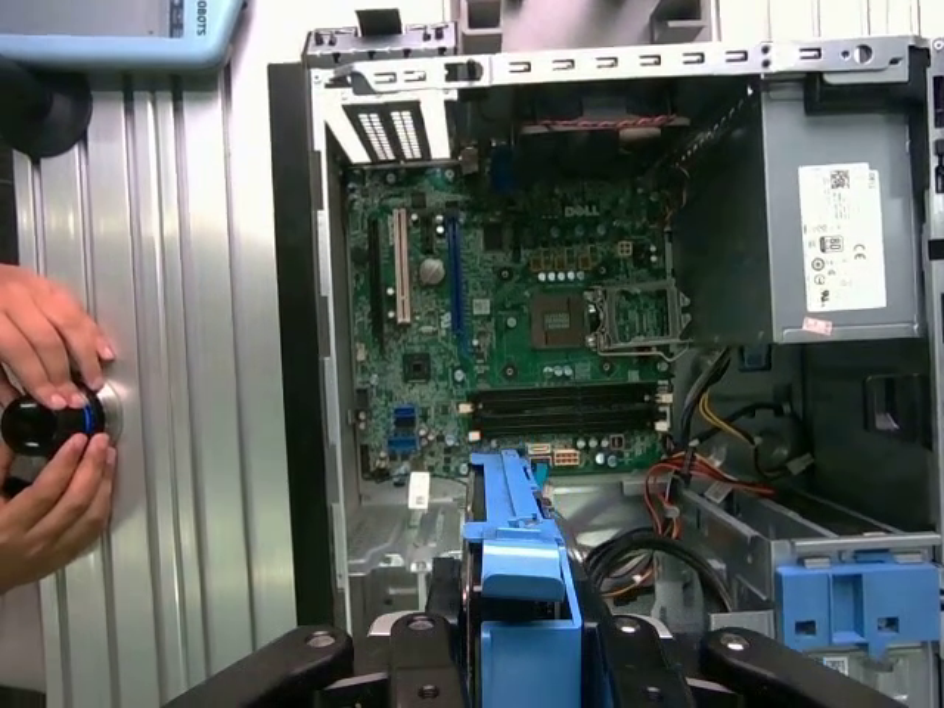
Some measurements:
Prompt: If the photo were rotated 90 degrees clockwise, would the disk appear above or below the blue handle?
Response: above

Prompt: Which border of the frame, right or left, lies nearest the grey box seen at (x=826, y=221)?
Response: right

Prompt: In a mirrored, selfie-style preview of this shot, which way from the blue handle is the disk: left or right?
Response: right

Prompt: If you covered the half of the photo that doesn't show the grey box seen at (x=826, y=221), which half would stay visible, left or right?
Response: right

